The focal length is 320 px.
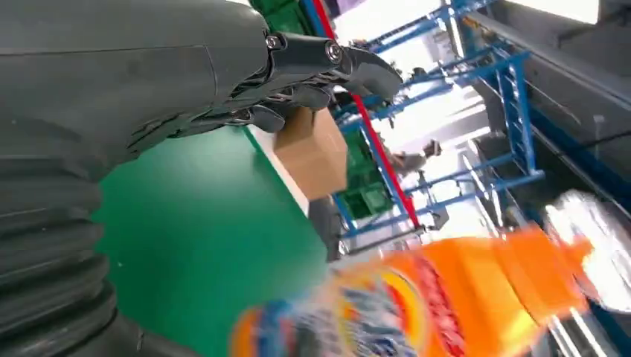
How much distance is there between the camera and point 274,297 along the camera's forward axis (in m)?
0.568

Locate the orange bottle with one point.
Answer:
(446, 305)

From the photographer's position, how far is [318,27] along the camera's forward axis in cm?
202.4

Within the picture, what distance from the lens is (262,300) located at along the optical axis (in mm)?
532

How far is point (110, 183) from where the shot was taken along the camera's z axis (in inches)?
13.88
